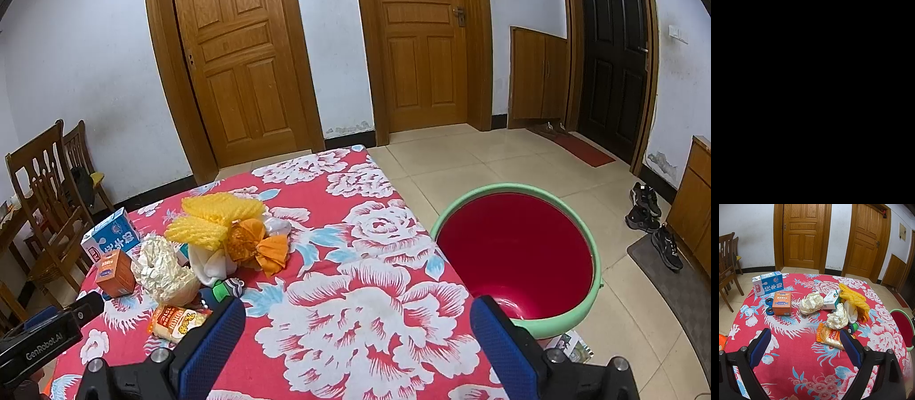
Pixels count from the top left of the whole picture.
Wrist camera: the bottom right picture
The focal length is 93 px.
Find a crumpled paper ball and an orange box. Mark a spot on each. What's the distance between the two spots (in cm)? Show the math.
Crumpled paper ball: at (837, 318), depth: about 17.4 cm
Orange box: at (782, 303), depth: about 21.9 cm
Difference across the image: about 12.3 cm
Depth difference = 21.9 - 17.4 = 4.5 cm
Distance = sqrt(difference across the image^2 + depth difference^2) = sqrt(12.3^2 + 4.5^2) = 13.1 cm
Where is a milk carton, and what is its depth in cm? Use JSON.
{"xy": [768, 285], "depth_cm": 30.4}
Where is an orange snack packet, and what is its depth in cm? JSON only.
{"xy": [829, 337], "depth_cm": 18.6}
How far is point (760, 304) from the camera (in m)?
0.278
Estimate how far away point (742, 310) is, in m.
0.251
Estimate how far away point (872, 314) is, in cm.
26.3
